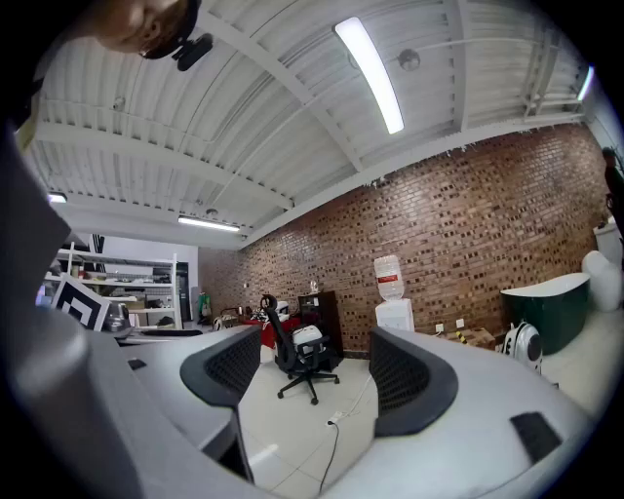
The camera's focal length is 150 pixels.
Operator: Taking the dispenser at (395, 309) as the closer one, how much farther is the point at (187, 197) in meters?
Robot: 0.86 m
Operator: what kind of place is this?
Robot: it looks like an indoor workshop or lab with a brick wall and a white beamed ceiling.
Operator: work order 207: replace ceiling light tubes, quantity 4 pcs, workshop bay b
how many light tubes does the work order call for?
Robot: 4 pcs
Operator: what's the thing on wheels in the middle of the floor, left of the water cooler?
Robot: an office chair
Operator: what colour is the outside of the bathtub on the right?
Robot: dark green
